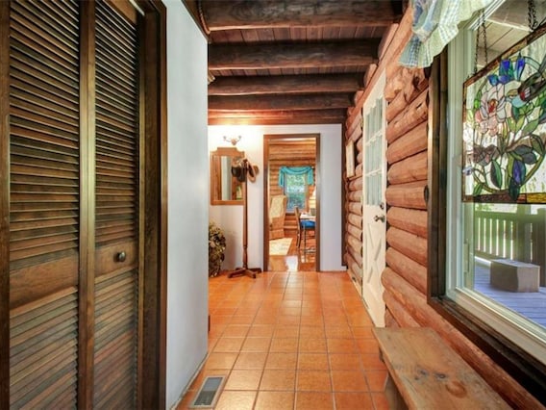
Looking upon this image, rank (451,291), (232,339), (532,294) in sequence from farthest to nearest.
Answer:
(232,339) → (451,291) → (532,294)

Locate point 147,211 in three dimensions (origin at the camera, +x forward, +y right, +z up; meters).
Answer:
(1.42, -0.60, -0.03)

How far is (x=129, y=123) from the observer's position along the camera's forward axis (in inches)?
53.0

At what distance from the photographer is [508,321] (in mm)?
965

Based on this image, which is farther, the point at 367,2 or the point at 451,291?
the point at 367,2

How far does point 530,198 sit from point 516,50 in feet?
1.57

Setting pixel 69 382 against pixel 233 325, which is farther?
pixel 233 325

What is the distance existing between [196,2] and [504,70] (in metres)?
1.86

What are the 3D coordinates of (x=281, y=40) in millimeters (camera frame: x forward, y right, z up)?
(2645, 79, 1502)

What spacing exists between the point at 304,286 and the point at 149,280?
8.49 ft

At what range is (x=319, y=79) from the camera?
3238 mm

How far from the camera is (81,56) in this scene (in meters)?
1.02

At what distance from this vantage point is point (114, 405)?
4.06ft

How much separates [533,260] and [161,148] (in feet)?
5.19

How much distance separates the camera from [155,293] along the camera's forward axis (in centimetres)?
143

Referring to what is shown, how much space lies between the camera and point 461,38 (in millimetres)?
1286

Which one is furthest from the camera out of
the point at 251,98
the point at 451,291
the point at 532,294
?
the point at 251,98

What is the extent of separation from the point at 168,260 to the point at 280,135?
333 cm

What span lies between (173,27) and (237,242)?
342 centimetres

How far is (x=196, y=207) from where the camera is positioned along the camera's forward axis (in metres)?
1.91

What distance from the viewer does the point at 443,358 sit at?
1022mm

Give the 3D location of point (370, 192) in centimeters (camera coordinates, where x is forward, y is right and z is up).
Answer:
(290, 100, 13)

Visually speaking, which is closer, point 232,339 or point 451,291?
point 451,291
